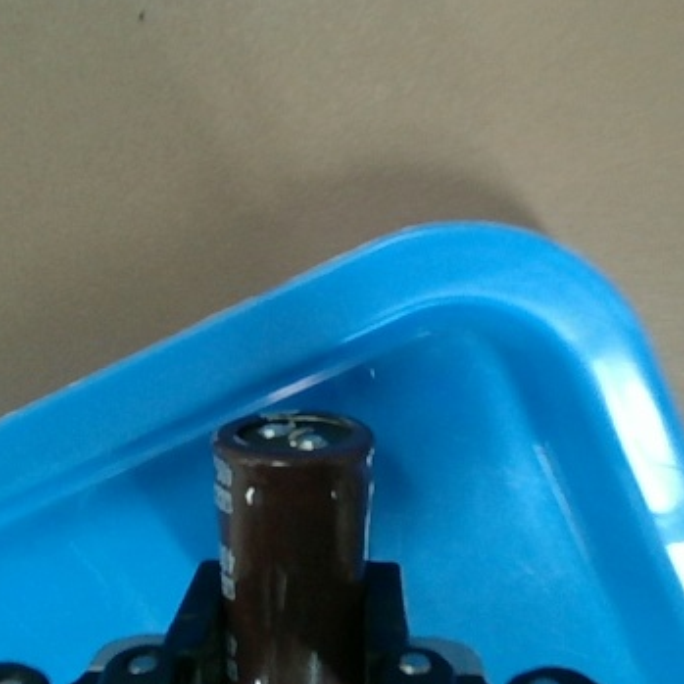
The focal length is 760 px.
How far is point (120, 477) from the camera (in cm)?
17.4
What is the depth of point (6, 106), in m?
0.161
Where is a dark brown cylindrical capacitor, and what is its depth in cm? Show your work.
Pixel: (293, 469)
Edges: (224, 591), (361, 591)
Size in pixels = 361 − 224 = 137 px
Real size ≈ 2.5 cm
Depth = focal length × real size / size in pixels = 760 × 2.5 / 137 = 13.9 cm
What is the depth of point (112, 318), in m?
0.169
